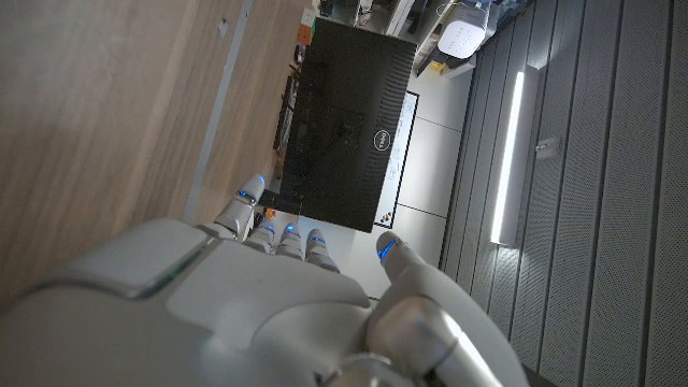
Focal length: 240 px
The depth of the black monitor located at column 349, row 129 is 81.0 cm.
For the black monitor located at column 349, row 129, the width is 35.0 cm.
